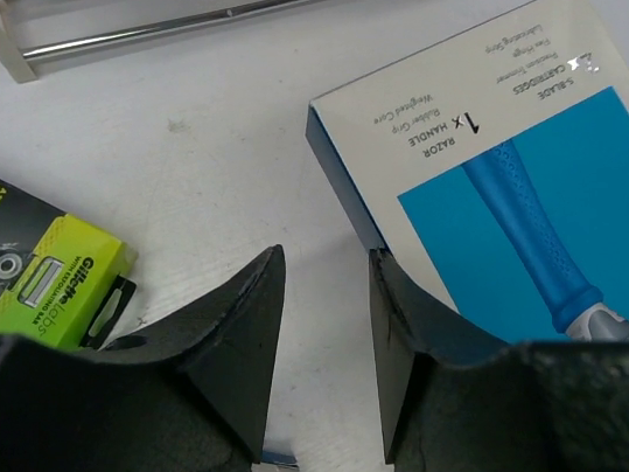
Is the metal rail at [225, 15] beyond where the jaws end up after a 780 mm advance along their pointing direction? Return a boolean.
=> False
Is the black-and-lime pack beyond where the jaws end up after a 47 mm advance along their pointing direction? Return a boolean.
=> True
Relative to where the hand is now, is the black-and-lime pack left or right?
=> Left
